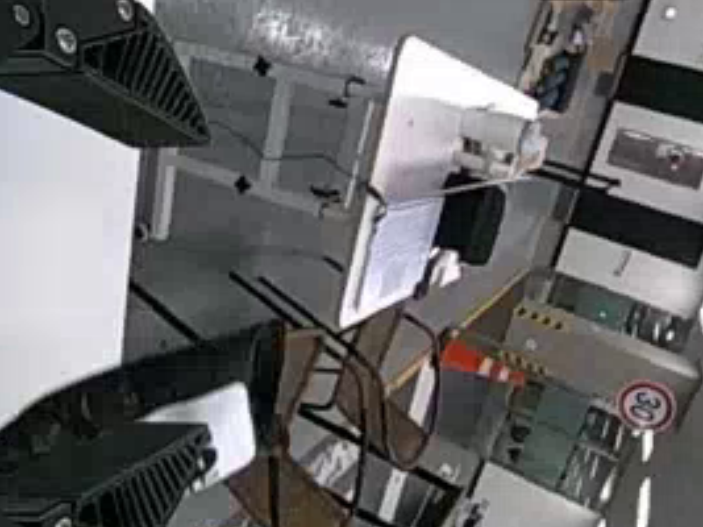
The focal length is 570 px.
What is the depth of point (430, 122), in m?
1.253
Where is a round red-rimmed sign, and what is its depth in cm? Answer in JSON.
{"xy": [646, 399], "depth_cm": 464.1}
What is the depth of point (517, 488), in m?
10.230
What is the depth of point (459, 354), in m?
4.972
